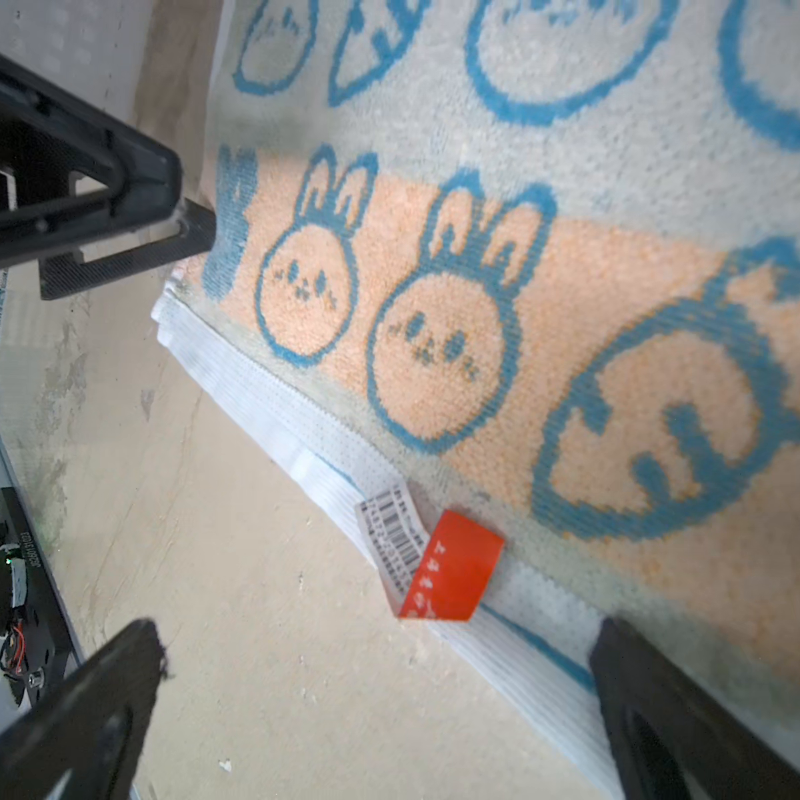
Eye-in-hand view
### how far sideways is the tags near <439, 561> from the tool tip
In m, please. Digits only. Use signs: + is right.
0.016

### What's the z-distance of the tags near <439, 561> from the camera in m? Digits only.
0.109

